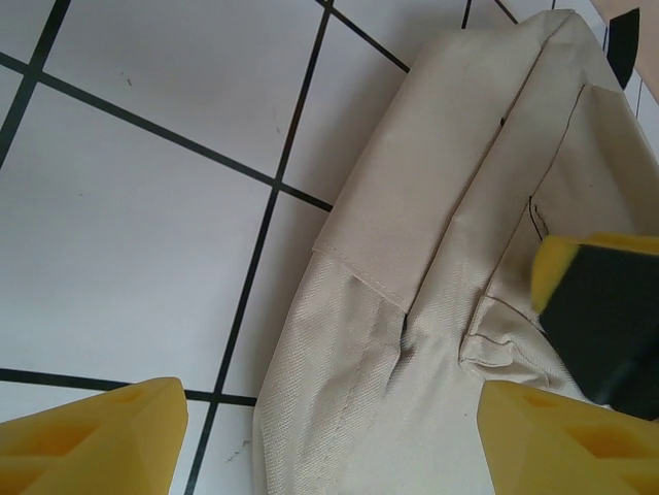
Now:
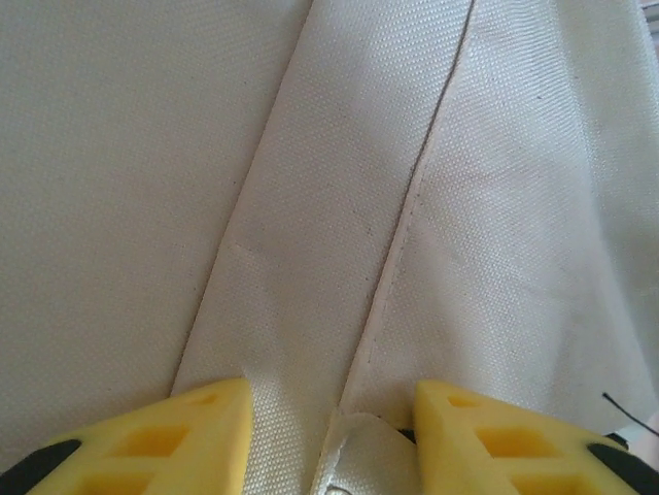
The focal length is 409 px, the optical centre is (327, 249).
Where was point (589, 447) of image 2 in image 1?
on the gripper
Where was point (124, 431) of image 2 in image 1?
on the gripper
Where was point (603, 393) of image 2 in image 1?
out of view
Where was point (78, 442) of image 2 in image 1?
on the gripper
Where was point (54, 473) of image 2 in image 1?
on the gripper
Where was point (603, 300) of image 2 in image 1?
out of view
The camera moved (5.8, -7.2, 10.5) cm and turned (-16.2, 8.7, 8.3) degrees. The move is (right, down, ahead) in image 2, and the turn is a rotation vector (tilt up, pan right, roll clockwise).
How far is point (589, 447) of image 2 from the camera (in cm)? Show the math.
Match in image 1: it moves with the camera, so can't triangulate
Estimated depth ≈ 6.3 cm
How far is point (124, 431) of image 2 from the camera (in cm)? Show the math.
Match in image 1: it moves with the camera, so can't triangulate
Estimated depth ≈ 6.8 cm
